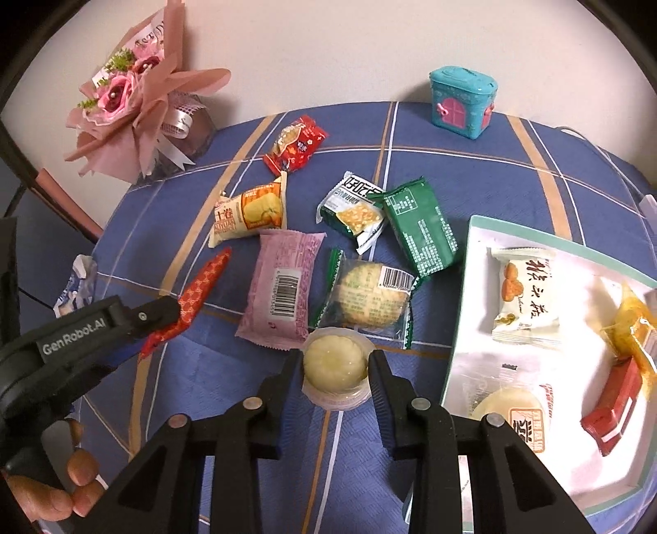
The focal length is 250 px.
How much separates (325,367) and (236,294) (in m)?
0.15

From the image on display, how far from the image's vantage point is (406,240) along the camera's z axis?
0.593 feet

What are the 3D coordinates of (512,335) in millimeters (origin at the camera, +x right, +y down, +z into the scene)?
(131, 34, 149)

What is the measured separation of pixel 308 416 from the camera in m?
0.17

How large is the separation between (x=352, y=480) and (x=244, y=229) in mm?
244

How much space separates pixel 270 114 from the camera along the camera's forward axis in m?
0.40

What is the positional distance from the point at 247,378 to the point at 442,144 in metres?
0.34

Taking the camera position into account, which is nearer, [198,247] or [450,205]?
[450,205]

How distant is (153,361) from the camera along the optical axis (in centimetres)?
22.6

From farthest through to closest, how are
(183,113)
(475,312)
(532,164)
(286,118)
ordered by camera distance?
(286,118) > (183,113) > (532,164) > (475,312)

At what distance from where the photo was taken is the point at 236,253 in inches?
10.09

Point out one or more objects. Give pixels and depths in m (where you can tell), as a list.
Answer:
- small red packet (295, 144): 0.274 m
- bouquet (134, 99)
- cream roll packet (250, 212): 0.231 m
- clear-wrapped round biscuit (369, 300)
- green packet (423, 229): 0.179 m
- purple packet (283, 283): 0.189 m

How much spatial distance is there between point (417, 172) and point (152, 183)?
529 mm

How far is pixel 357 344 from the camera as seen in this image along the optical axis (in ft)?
0.40

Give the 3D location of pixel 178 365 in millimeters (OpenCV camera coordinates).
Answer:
(-157, 78, 216)

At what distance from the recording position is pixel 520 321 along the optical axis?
14.8 cm

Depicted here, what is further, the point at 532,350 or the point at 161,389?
the point at 161,389

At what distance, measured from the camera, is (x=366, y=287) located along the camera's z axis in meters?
0.18
